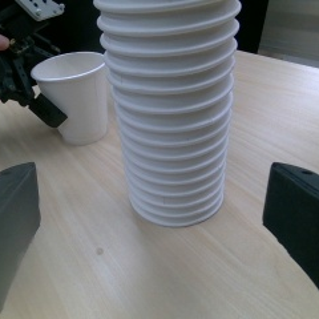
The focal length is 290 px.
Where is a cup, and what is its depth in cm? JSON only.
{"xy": [76, 93], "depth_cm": 31.6}
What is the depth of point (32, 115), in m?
0.45
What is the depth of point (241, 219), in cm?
24.0
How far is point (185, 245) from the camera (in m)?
0.23
